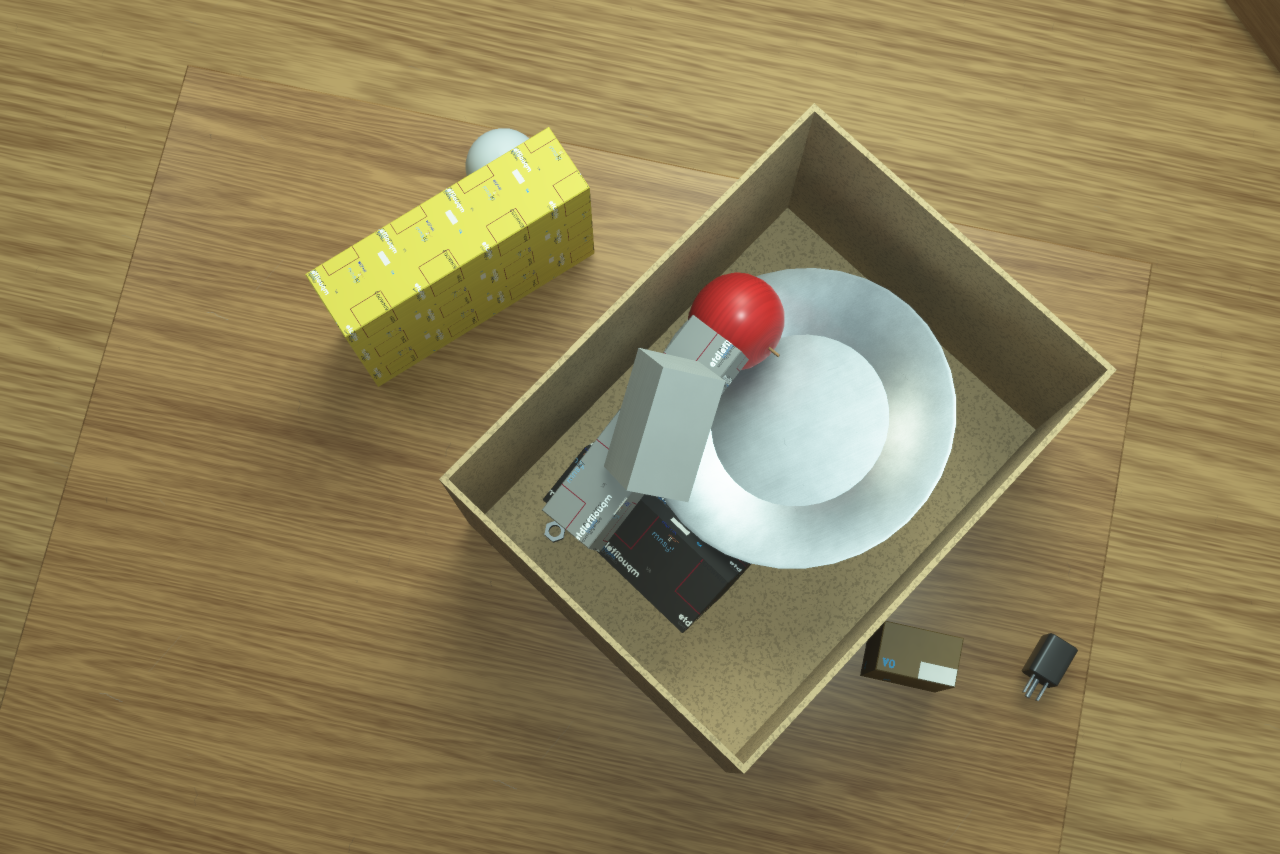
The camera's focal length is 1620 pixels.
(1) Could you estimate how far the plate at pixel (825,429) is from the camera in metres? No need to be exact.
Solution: around 1.3m
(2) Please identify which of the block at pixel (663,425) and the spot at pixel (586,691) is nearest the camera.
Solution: the block at pixel (663,425)
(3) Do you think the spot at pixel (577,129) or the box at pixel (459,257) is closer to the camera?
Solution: the box at pixel (459,257)
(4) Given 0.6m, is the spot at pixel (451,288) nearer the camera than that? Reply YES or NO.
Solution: NO
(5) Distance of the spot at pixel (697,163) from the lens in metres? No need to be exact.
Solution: around 2.3m
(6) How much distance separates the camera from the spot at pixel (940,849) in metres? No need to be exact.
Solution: around 1.3m
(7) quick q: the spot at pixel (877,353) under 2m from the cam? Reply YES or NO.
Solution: YES
